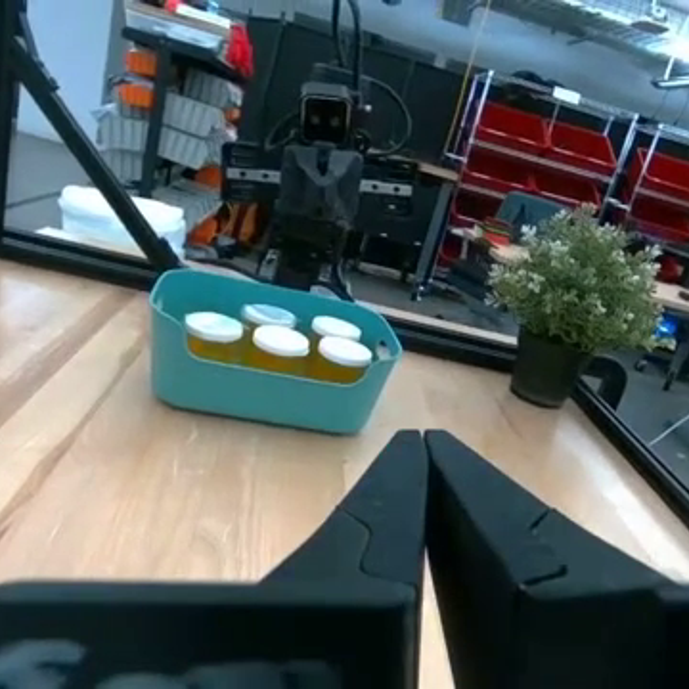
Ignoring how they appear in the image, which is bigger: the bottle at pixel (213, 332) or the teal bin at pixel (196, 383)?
the teal bin
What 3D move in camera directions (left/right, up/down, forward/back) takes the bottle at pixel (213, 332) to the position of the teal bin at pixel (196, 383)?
left 1.2 cm, down 3.9 cm and back 0.3 cm
